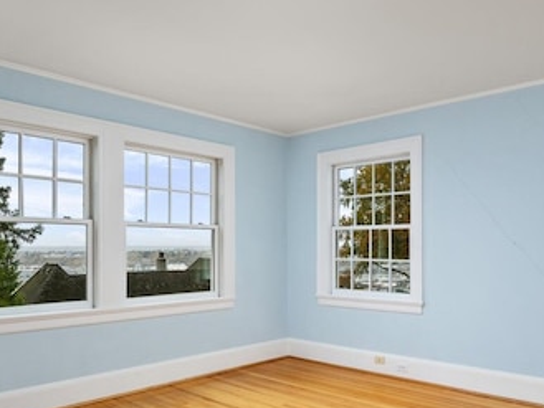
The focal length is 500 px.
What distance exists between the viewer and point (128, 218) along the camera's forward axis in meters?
4.64

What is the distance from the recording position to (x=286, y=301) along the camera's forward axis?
581cm

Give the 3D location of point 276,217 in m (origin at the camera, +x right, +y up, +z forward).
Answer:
(0.08, -0.17, 5.83)

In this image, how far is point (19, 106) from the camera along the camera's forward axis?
13.1 feet

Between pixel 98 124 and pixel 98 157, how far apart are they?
0.90ft

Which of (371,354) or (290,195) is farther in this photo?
(290,195)

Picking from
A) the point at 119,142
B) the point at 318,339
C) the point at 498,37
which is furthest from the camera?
the point at 318,339

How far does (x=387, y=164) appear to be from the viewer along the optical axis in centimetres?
506

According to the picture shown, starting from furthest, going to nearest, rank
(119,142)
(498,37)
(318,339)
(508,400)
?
(318,339), (119,142), (508,400), (498,37)

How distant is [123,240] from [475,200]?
3.11 m

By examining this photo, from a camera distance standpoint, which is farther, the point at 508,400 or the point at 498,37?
the point at 508,400

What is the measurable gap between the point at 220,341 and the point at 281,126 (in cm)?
241

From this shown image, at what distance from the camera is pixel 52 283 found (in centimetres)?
420

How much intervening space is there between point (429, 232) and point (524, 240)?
895mm

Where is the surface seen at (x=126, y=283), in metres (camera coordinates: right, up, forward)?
(-1.27, -0.72, 4.55)

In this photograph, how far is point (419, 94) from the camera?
4.37 meters

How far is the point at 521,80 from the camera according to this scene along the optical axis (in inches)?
153

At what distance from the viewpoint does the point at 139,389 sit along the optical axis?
14.6ft

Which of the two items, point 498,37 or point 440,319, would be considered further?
point 440,319

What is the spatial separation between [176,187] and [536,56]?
3372 millimetres

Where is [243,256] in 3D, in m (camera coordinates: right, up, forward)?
(-0.28, -0.59, 5.45)

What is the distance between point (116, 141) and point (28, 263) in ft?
4.04

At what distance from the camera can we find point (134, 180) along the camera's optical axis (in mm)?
4756
